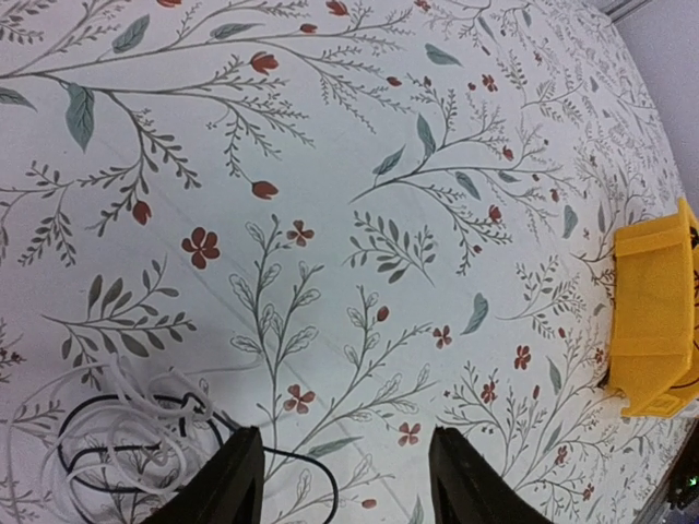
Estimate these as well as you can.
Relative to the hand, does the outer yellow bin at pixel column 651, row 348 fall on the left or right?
right
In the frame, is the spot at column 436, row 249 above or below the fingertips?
above
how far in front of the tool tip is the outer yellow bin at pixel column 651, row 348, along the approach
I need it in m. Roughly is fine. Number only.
0.10
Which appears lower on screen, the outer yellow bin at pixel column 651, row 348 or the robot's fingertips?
the robot's fingertips
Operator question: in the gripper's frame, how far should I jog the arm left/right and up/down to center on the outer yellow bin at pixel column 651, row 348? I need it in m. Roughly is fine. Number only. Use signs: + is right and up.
0.24, -0.07
